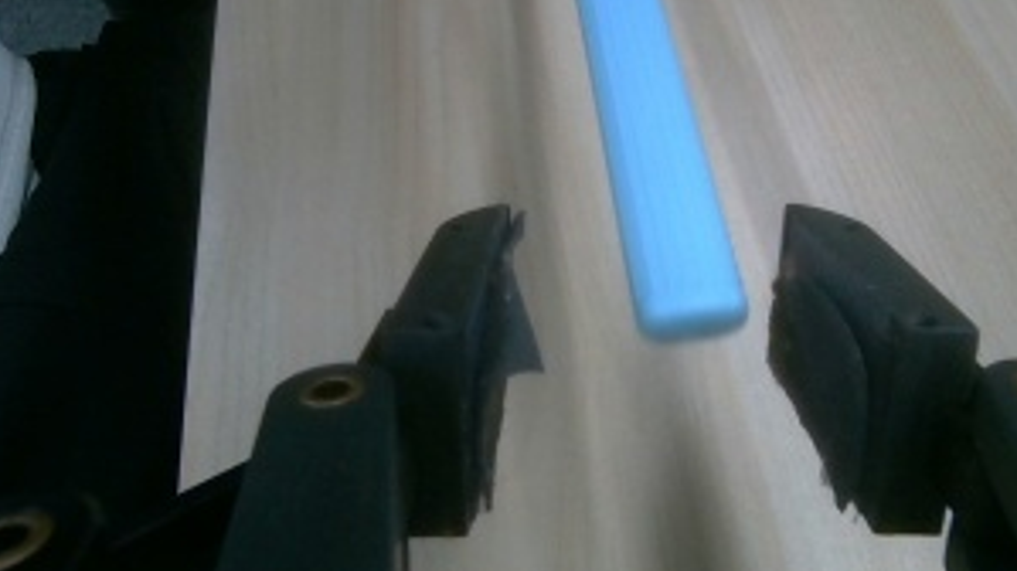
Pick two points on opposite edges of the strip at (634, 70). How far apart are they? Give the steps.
True span ≈ 1.3 cm
Opposite edges: (593, 79), (679, 61)
Span in the image = √((679 - 593)² + (79 - 61)²) = 88 px
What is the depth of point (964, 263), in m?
0.157
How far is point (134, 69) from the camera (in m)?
0.255
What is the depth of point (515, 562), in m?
0.135
